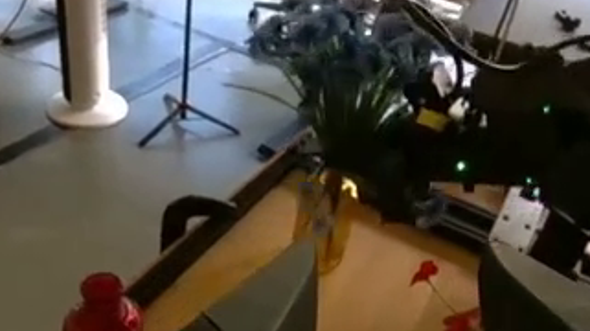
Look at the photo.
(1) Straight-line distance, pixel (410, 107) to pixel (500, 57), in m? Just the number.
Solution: 0.574
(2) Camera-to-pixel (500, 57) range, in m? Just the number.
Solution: 0.976
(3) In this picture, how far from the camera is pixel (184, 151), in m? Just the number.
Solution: 2.252
